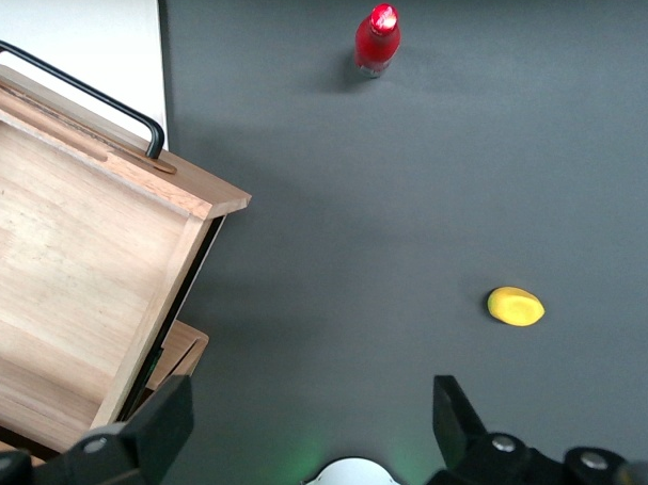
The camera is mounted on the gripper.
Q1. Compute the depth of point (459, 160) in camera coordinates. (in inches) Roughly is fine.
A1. 24in.

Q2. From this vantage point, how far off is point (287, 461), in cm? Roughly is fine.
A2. 73cm.

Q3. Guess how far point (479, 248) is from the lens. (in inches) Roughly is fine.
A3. 25in.

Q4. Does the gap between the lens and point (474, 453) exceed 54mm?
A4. Yes.

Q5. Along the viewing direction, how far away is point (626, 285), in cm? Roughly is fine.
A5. 64cm.

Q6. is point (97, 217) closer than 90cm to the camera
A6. Yes.

